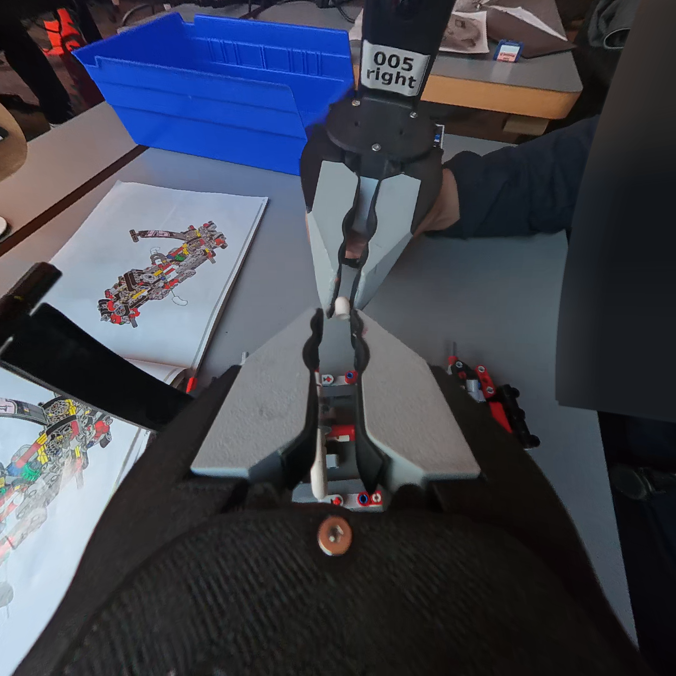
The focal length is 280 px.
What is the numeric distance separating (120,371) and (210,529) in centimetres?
10.8

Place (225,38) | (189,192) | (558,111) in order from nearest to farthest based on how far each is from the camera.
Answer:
(189,192) → (558,111) → (225,38)

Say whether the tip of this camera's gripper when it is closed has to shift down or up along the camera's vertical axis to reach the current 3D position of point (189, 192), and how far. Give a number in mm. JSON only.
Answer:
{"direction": "up", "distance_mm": 170}

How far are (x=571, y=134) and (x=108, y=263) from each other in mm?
476

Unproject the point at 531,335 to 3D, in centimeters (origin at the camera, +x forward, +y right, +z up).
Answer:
(25.8, 17.6, 0.3)

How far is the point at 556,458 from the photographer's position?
0.665ft

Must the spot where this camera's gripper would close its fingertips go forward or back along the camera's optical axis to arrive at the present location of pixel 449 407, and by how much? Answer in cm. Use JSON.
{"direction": "back", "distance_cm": 7.2}

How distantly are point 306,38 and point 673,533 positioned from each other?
0.690 metres

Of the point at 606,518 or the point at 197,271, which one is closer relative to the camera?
the point at 606,518

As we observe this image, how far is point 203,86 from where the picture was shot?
1.049 ft

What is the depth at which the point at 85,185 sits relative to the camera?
1.209 ft

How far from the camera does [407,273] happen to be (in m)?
0.296

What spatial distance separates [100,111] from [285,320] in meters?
0.556

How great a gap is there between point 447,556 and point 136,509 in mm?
60

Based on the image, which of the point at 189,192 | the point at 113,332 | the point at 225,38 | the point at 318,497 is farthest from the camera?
the point at 225,38

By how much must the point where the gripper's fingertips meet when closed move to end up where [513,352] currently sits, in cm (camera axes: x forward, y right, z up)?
(9.6, 15.4, -2.7)

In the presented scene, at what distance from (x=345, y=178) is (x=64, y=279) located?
0.293 metres

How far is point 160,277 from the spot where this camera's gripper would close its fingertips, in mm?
224

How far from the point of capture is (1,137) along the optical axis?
28.1 centimetres

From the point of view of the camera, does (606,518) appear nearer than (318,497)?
No

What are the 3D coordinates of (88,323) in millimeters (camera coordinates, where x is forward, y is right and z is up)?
(249, -219, 13)

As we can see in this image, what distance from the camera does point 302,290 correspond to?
0.928 feet

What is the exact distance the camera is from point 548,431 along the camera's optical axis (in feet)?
0.698

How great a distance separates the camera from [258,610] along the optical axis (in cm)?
4.2

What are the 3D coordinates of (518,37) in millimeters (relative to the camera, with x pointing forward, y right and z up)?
(477, 304, 506)

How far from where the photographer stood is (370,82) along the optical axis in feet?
0.615

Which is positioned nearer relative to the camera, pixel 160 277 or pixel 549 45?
pixel 160 277
